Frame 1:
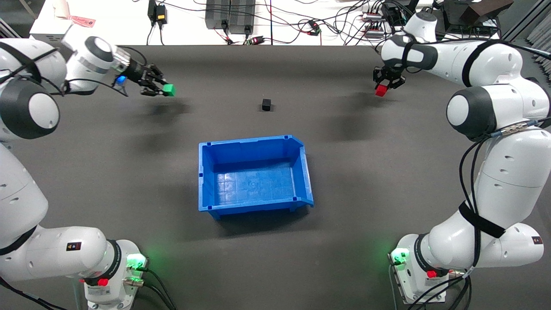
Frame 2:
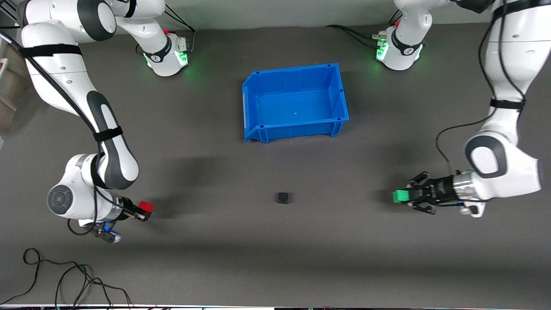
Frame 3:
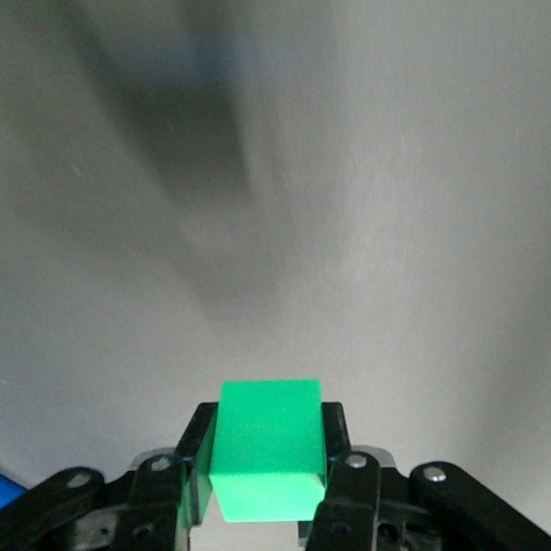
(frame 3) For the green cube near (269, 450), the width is 34 mm.
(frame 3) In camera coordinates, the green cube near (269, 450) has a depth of 132 mm.
